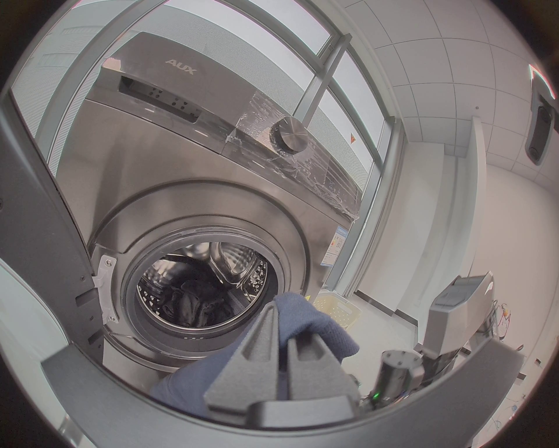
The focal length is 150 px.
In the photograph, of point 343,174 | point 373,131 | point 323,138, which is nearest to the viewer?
point 343,174

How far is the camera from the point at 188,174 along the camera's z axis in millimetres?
166

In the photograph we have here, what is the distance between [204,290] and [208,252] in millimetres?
130

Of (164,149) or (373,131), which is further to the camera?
(373,131)

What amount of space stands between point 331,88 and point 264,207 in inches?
61.73

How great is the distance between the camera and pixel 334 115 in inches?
47.70

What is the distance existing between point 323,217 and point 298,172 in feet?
0.396

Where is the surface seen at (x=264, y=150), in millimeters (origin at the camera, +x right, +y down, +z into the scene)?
(-20, -103, 202)

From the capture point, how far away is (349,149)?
4.861 feet

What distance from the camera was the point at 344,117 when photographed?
129.7 centimetres

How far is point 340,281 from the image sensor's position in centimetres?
191.6

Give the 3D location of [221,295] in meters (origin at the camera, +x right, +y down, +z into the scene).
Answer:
(-0.197, 0.250, 0.471)

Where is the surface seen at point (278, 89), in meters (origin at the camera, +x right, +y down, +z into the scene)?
(-0.004, -1.008, 0.907)

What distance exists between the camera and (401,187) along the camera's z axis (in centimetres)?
200.9

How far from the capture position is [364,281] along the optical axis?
82.76 inches

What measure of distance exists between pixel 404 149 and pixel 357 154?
1312 millimetres

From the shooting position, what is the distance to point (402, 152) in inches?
74.22

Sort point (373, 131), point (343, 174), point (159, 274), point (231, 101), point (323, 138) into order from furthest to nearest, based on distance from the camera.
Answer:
point (373, 131), point (323, 138), point (159, 274), point (343, 174), point (231, 101)

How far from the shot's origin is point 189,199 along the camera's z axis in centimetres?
17.9

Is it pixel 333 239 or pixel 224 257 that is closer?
pixel 333 239

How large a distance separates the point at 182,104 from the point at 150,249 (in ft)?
0.614

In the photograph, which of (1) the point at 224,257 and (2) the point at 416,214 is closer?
(1) the point at 224,257

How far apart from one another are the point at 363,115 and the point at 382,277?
226.7 centimetres
